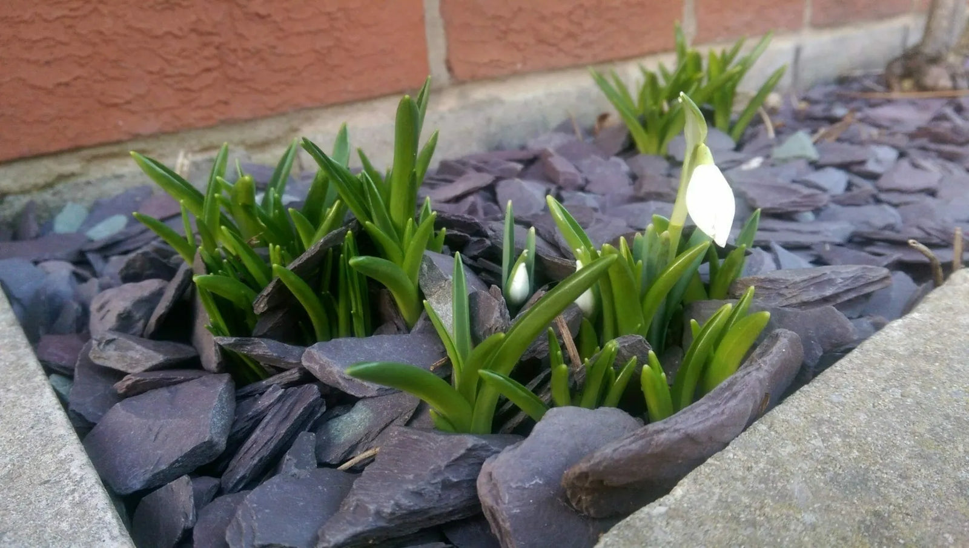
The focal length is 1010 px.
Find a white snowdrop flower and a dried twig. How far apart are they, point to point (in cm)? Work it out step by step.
White snowdrop flower: pixel (710, 202), depth ≈ 29.8 cm
Dried twig: pixel (568, 343), depth ≈ 31.8 cm
Offset across the image ≈ 5.9 cm
Depth offset = 31.8 − 29.8 = 2.0 cm
Total distance = √(offset across the image² + depth offset²) = √(5.9² + 2.0²) = 6.2 cm
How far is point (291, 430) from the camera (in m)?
0.32
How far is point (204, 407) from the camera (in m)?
0.32
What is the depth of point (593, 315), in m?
0.33
